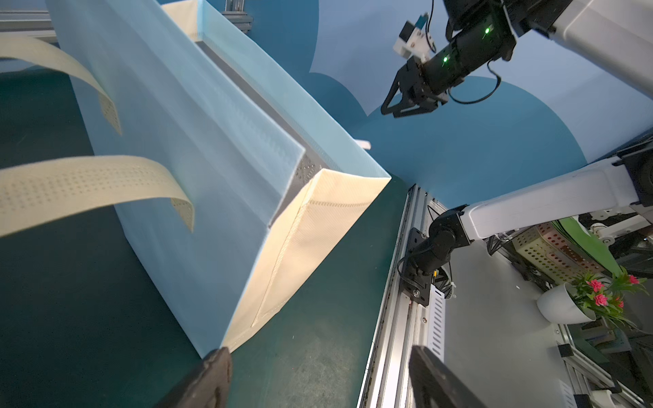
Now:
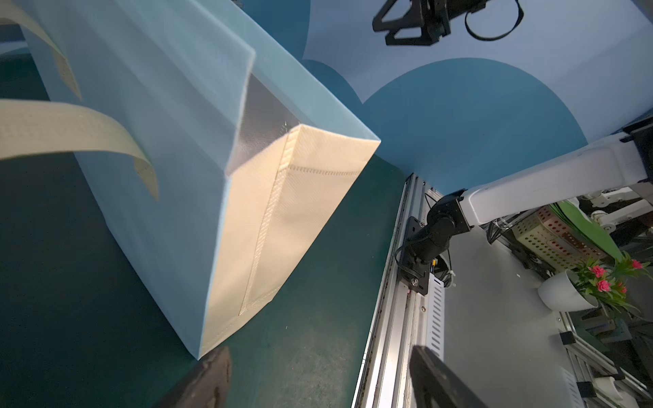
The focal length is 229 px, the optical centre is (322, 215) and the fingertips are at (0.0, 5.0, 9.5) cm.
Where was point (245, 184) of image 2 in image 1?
[277, 227]
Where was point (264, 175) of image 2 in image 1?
[291, 215]
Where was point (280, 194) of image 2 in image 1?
[299, 223]
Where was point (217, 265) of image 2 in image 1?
[245, 292]
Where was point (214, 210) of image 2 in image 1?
[252, 252]
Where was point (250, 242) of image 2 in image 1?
[270, 266]
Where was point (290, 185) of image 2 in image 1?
[309, 216]
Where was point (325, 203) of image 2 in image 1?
[338, 229]
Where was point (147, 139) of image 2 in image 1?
[190, 183]
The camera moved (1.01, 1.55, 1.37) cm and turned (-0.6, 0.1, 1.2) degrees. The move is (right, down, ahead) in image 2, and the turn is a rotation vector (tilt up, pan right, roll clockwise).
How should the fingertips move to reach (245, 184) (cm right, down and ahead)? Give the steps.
Same point in image 1: (277, 227)
Lens distortion: small, but non-square pixels can throw off triangulation
Depth ≈ 9.5 cm
Right of the camera = (x − centre x) × depth ÷ focal length = (245 − 322) × 9.5 ÷ 229 = -3.2 cm
Down from the camera = (y − centre y) × depth ÷ focal length = (184 − 215) × 9.5 ÷ 229 = -1.3 cm
Offset = (right, down, depth) − fingertips = (-3.2, -1.3, 9.5) − (0.0, 5.0, 9.5) = (-3.2, -6.3, 0.0) cm
Between the fingers? no
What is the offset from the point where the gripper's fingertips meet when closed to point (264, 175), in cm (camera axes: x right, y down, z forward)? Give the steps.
Same point in image 1: (291, 215)
Lens distortion: small, but non-square pixels can throw off triangulation
Depth ≈ 10.0 cm
Right of the camera ≈ -2.5 cm
Down from the camera ≈ -1.6 cm
Offset = (right, down, depth) − fingertips = (-2.5, -1.6, 10.0) − (0.0, 5.0, 9.5) = (-2.5, -6.6, 0.5) cm
Between the fingers? no
